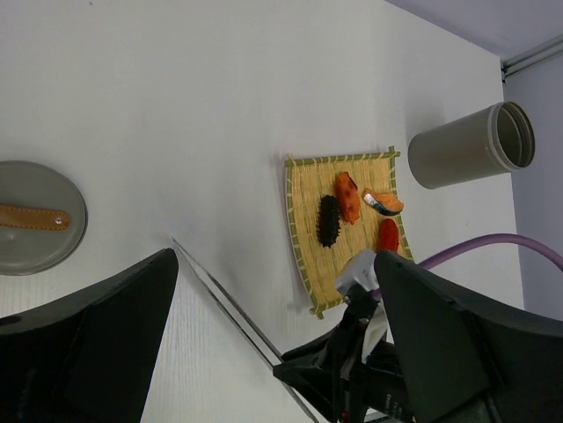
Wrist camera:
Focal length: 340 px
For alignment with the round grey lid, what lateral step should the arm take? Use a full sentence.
The horizontal offset in the image from the tool tip to the round grey lid is 0.240 metres left.
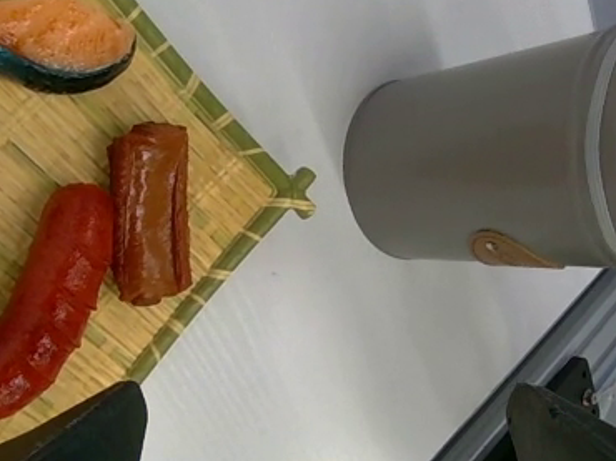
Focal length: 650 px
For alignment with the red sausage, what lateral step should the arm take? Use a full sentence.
The horizontal offset in the image from the tool tip to the red sausage is 0.106 metres left.
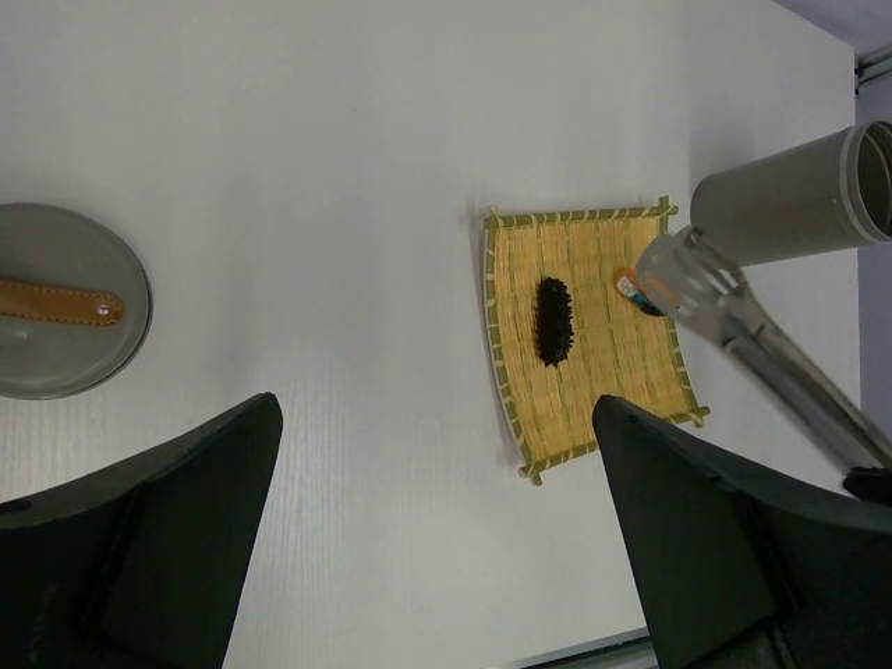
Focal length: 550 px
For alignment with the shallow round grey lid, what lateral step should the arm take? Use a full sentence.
The horizontal offset in the image from the tool tip to the shallow round grey lid is 0.220 metres left.
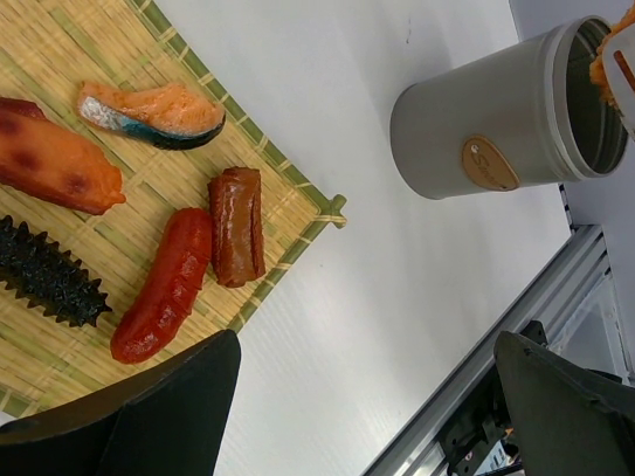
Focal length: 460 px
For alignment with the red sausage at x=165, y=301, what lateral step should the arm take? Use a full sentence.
The horizontal offset in the image from the tool tip to the red sausage at x=165, y=301 is 0.114 metres left.
